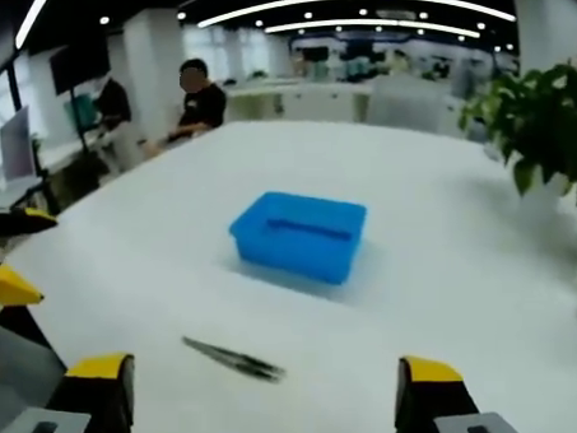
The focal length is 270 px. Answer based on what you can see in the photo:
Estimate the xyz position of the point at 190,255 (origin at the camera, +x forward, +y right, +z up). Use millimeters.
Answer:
(407, -156, -62)

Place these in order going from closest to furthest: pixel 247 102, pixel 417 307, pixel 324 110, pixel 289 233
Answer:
1. pixel 417 307
2. pixel 289 233
3. pixel 324 110
4. pixel 247 102

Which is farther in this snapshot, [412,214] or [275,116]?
[275,116]

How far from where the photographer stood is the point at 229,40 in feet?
15.347

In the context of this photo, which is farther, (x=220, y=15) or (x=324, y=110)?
(x=220, y=15)

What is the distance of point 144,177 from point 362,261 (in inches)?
27.04

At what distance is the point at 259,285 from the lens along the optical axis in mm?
347

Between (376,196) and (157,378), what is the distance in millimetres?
491

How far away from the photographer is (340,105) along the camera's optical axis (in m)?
2.527

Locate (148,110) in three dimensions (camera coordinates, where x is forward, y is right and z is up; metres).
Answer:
(3.361, -2.021, 1.594)

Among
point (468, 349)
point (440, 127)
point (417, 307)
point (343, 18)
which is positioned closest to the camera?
point (468, 349)

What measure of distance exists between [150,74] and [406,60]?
4403 mm

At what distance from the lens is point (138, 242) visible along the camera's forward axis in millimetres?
447

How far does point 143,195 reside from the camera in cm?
62.8

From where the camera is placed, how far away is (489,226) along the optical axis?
0.416 meters

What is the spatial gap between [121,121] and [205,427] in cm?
255.8

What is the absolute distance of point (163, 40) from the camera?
2882mm

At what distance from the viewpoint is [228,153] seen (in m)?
0.843

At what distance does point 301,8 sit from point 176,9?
8.908 feet

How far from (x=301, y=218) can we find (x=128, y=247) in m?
0.322

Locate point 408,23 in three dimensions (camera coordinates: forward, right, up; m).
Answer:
(3.899, 2.439, 3.762)

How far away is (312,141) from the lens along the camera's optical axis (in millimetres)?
871

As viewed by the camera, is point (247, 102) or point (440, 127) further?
point (247, 102)
